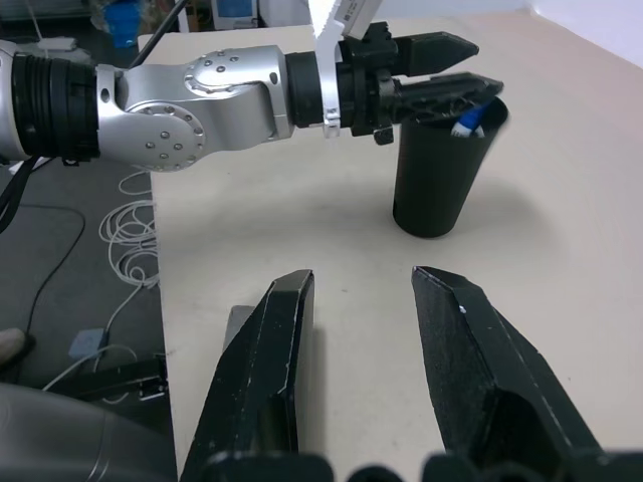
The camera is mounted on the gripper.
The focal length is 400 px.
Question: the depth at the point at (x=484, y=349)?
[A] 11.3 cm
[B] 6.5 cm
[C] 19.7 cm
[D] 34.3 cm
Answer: [B]

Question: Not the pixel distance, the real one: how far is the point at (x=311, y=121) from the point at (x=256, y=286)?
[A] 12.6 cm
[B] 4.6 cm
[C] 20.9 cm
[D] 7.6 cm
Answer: [A]

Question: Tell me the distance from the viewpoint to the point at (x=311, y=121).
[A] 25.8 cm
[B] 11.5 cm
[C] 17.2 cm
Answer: [A]

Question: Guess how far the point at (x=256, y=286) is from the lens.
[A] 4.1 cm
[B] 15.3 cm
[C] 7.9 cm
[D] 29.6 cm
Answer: [D]

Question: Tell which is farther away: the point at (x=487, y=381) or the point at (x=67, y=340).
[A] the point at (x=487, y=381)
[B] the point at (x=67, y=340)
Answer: [B]

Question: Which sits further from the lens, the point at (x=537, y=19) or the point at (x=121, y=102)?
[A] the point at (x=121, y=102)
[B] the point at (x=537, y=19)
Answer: [B]

